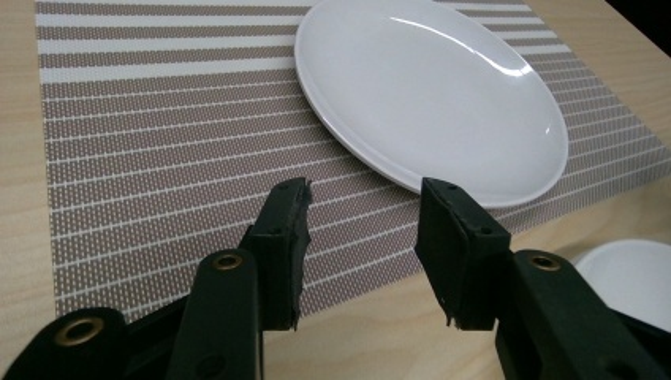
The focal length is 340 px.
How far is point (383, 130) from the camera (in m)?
0.222
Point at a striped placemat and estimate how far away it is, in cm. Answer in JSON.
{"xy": [182, 125], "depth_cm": 18.5}
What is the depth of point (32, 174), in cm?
15.1
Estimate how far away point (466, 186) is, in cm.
20.9
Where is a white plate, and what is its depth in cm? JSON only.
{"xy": [429, 98], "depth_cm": 25.3}
